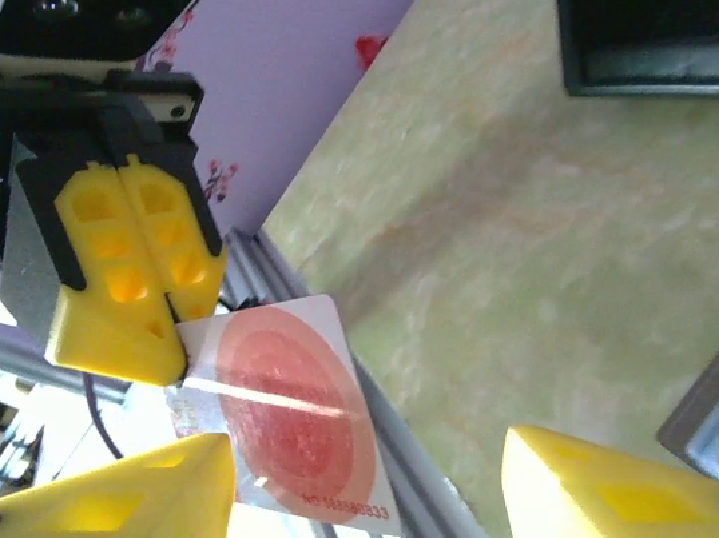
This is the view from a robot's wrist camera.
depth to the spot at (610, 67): 11.2 inches.
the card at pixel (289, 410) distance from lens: 4.9 inches.
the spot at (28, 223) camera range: 5.3 inches.
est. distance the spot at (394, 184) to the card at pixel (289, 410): 14.7 inches.
